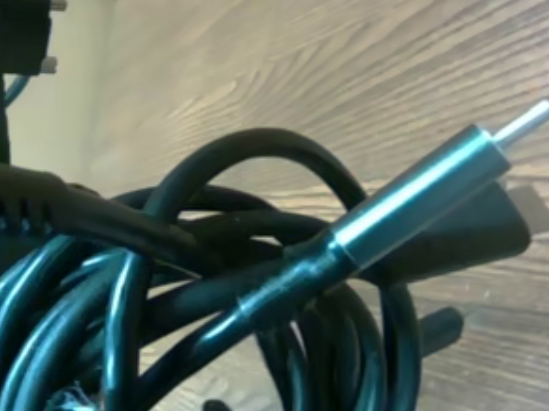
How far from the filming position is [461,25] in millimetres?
393

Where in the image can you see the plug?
(466, 168)

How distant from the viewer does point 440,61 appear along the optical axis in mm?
402

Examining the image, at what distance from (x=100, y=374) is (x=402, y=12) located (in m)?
0.39

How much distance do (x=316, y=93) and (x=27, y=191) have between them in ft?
1.42

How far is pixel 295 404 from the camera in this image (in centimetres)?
12.2

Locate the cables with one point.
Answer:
[317,338]

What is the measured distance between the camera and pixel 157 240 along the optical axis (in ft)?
0.32

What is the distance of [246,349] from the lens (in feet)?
1.70

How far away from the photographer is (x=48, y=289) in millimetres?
101

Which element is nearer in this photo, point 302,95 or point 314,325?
point 314,325

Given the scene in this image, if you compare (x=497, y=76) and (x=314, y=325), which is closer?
(x=314, y=325)

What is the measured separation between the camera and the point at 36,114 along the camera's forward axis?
0.96m

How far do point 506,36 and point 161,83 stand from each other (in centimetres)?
51.0

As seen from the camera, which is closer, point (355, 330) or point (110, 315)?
point (110, 315)

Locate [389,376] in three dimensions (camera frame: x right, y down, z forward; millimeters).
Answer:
(21, 32, 120)

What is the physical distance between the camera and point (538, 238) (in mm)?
328

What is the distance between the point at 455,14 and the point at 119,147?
0.59 meters

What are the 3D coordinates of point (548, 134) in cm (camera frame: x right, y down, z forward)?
(13.3, -3.5, 33.5)
